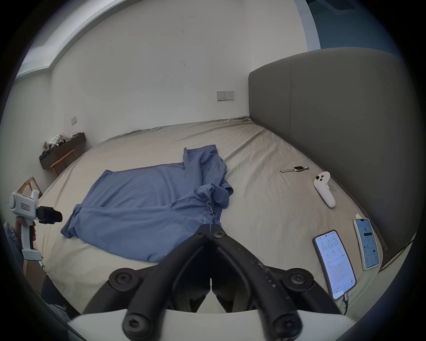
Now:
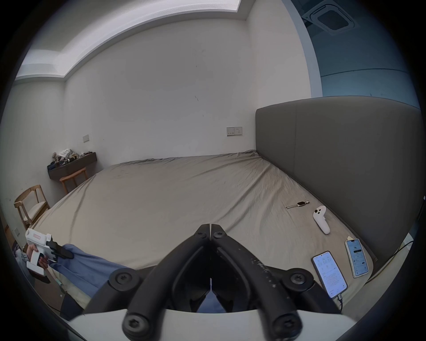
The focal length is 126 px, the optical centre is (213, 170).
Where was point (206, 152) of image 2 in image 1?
[195, 119]
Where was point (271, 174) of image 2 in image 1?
[263, 137]
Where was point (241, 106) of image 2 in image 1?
[233, 69]
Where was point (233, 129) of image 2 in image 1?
[224, 94]
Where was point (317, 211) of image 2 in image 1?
[318, 178]
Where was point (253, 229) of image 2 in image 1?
[236, 194]
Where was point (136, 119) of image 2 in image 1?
[121, 91]
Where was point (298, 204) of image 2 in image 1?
[295, 168]
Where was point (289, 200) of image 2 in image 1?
[284, 163]
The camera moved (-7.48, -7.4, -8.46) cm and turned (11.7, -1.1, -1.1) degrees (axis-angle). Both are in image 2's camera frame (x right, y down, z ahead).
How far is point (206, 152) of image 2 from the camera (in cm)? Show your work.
Match in image 1: (195, 119)
Lens distortion: small
Without the rotation = (195, 119) rotated by (-11.7, 1.1, 1.1) degrees = (199, 147)
Parallax in x = 199 − 206 = -7 px, too small to triangulate
Estimated depth ≈ 142.0 cm
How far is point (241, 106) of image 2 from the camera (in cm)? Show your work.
Match in image 1: (233, 69)
Lens distortion: too large to triangulate
Estimated depth ≈ 124.7 cm
